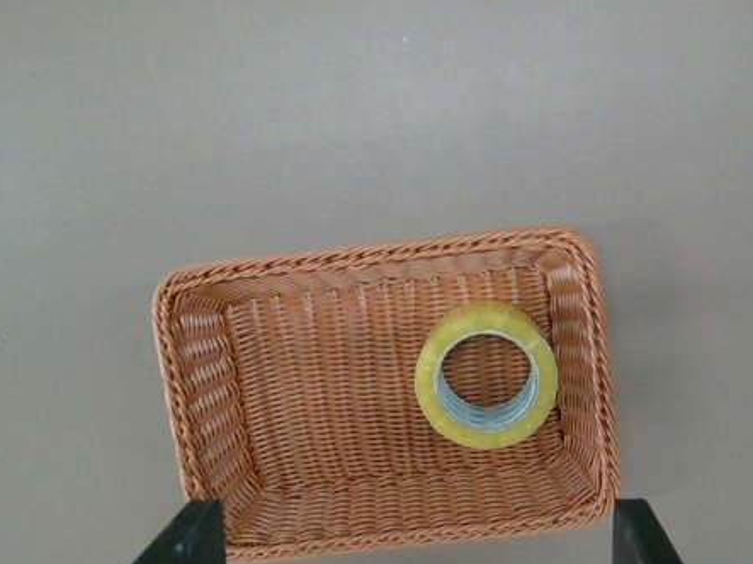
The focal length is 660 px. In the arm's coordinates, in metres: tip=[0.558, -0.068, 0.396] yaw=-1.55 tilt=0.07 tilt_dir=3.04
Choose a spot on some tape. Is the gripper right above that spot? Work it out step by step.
Tape: at (475, 427)
Spot straight below the gripper: (454, 270)
Offset right in the image ≈ 0.016 m
Offset up in the image ≈ -0.118 m
Image right, in the arm's axes = (cos(yaw), sin(yaw)) = (cos(-1.55), sin(-1.55)) = (0.021, -1.000)
Image up, in the arm's axes = (-sin(yaw), cos(yaw)) = (1.000, 0.021)
Move = offset right · image right + offset up · image up = 0.016 · (0.021, -1.000) + (-0.118) · (1.000, 0.021) = (-0.118, -0.018) m
Target = tip + move = (0.558, -0.068) + (-0.118, -0.018) = (0.440, -0.086) m
Distance to move = √((-0.118)² + (-0.018)²) = 0.119 m
Lined up (within 0.02 m)? 0.119 ≥ 0.02, so no
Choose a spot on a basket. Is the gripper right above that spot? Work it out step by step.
Basket: at (289, 352)
Spot straight below the gripper: (454, 270)
Offset right in the image ≈ -0.141 m
Offset up in the image ≈ -0.070 m
Image right, in the arm's axes = (cos(yaw), sin(yaw)) = (cos(-1.55), sin(-1.55)) = (0.021, -1.000)
Image up, in the arm's axes = (-sin(yaw), cos(yaw)) = (1.000, 0.021)
Move = offset right · image right + offset up · image up = -0.141 · (0.021, -1.000) + (-0.070) · (1.000, 0.021) = (-0.073, 0.140) m
Target = tip + move = (0.558, -0.068) + (-0.073, 0.140) = (0.485, 0.072) m
Distance to move = √((-0.073)² + 0.140²) = 0.158 m
Lined up (within 0.02 m)? 0.158 ≥ 0.02, so no
